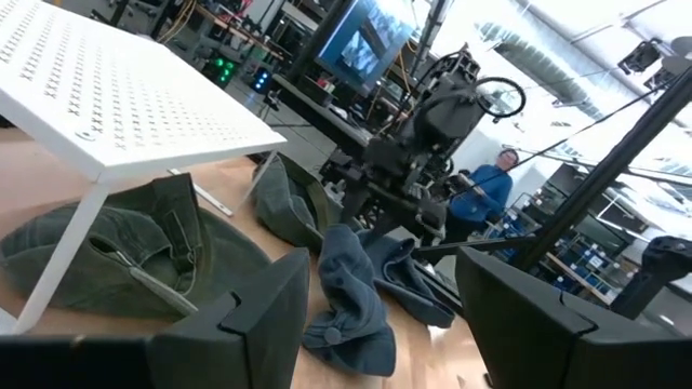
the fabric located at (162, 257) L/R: Left
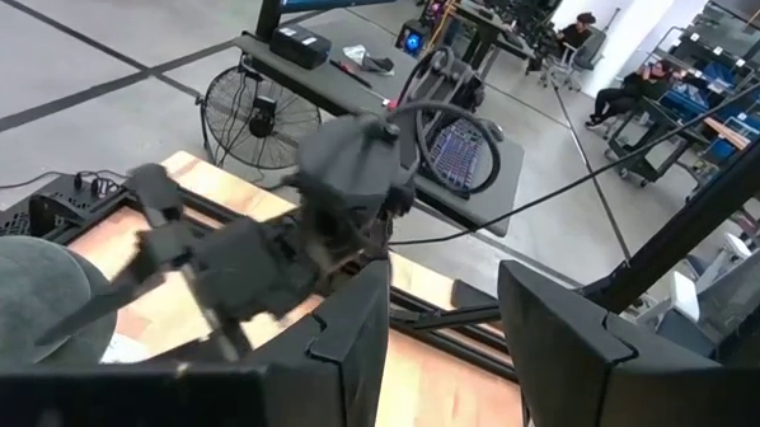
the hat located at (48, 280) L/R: Left
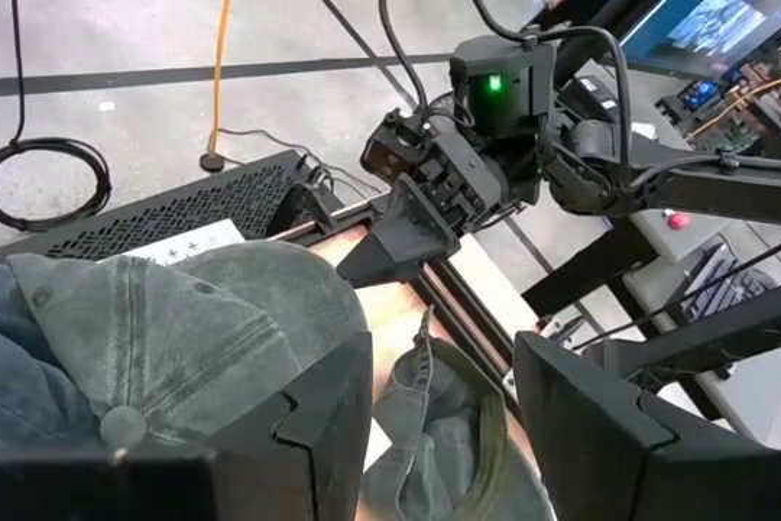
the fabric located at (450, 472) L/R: Right
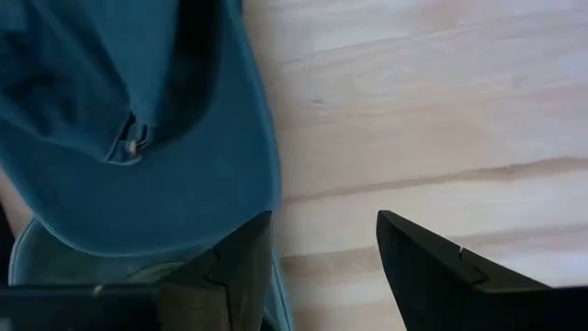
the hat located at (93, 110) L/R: Left
